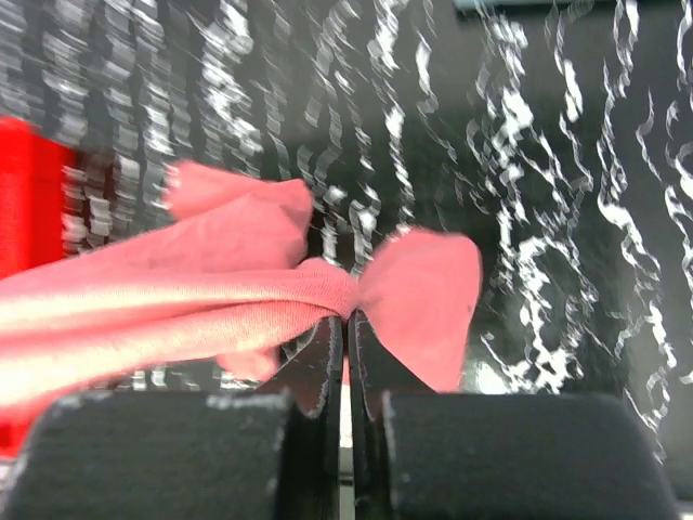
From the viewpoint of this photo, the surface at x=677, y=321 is 38.2 cm away.
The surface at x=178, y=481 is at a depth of 3.0 cm.
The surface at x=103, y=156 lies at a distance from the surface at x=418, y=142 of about 44.1 cm.
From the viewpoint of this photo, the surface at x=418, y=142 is 45.6 cm away.
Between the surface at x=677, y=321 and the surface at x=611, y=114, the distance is 20.2 cm.
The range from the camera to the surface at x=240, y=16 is 52.4 cm.
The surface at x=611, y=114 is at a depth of 40.0 cm.
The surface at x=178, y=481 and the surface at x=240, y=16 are 60.4 cm apart.
